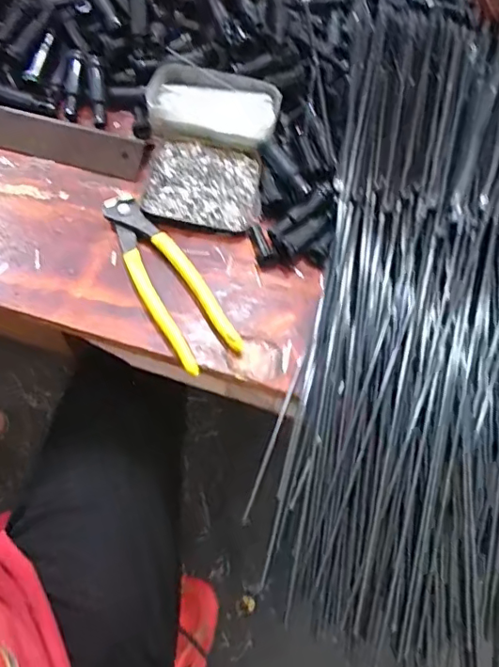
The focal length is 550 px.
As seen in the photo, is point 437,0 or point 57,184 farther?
point 437,0

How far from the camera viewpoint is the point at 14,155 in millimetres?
471

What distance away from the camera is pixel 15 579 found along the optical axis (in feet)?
1.471

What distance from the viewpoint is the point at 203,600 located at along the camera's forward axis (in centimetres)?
94.6

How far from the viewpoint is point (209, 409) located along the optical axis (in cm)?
111.4

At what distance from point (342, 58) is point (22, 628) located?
54.7 cm

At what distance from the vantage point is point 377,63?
49.7 cm

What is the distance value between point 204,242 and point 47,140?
17.6cm

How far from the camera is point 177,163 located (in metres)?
0.478

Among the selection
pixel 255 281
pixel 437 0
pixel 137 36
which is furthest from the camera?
pixel 437 0

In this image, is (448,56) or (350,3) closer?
(448,56)

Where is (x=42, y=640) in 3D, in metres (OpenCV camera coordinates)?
(-0.150, 0.213, 0.410)

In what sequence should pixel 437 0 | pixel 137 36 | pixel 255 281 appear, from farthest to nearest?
pixel 437 0 → pixel 137 36 → pixel 255 281

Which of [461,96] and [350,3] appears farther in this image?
[350,3]

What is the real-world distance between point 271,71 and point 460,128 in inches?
7.04

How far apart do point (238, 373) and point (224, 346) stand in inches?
0.92

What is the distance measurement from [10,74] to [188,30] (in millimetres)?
179

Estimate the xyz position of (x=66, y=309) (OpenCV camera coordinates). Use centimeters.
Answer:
(-14.3, -2.2, 41.3)

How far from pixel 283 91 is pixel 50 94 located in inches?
8.89

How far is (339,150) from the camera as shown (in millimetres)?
465

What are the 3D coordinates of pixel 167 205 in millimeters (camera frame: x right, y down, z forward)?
(-73, -114, 459)

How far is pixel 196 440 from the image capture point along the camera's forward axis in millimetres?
1115

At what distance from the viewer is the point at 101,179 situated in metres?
0.470
